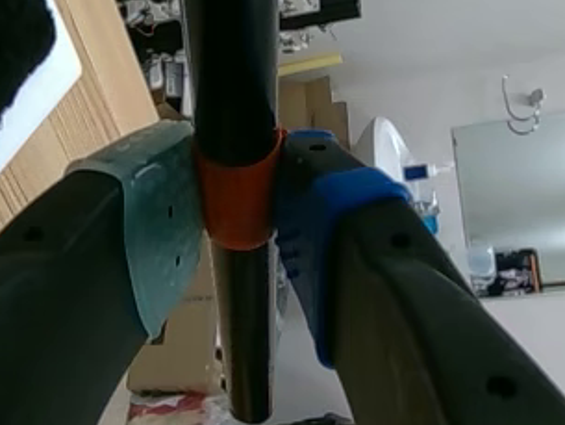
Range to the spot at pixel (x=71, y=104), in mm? 514
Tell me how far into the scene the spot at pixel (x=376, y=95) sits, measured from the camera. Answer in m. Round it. 2.83
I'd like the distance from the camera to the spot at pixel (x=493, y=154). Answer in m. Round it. 2.66
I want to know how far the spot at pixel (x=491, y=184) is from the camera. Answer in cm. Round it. 268
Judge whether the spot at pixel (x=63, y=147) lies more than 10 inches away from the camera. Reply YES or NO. YES
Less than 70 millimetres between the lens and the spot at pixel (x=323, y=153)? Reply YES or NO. NO
